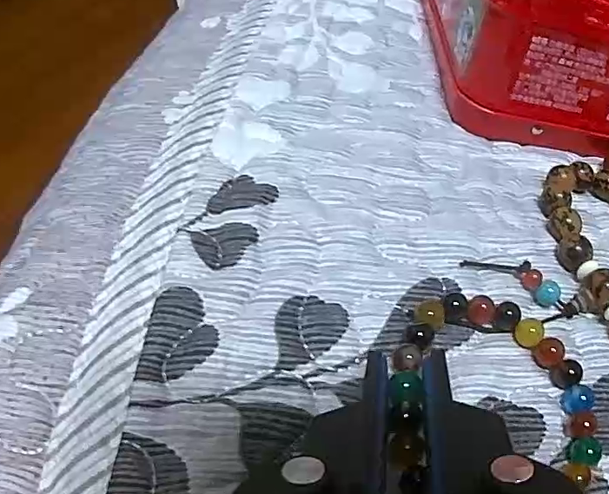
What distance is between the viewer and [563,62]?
169 millimetres

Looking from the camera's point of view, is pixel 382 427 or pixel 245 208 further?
pixel 245 208

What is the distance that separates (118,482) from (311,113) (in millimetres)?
143

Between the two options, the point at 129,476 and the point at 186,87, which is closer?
the point at 129,476

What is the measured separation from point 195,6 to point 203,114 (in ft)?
0.334

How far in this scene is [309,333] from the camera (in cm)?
13.4

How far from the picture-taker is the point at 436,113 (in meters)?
0.206

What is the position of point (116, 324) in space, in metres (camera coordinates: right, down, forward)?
(-0.048, 0.019, 0.129)

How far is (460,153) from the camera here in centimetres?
19.0

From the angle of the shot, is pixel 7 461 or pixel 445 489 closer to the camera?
pixel 445 489

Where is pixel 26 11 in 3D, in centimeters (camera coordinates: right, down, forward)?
(-80.2, -62.6, 123.7)

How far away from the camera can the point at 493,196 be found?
0.572ft

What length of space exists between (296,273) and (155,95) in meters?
0.100

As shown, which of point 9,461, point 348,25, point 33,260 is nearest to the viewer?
point 9,461

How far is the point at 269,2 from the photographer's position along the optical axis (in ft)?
0.849

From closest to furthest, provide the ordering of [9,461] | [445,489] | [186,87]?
[445,489], [9,461], [186,87]

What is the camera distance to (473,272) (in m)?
0.152

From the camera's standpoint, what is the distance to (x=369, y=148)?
18.5cm

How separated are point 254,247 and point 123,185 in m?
0.049

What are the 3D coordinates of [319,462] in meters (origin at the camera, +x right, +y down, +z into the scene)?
(0.001, 0.033, 0.078)

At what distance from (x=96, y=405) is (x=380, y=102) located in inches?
6.00

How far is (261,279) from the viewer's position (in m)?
0.144

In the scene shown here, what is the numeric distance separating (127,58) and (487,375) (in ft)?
3.884
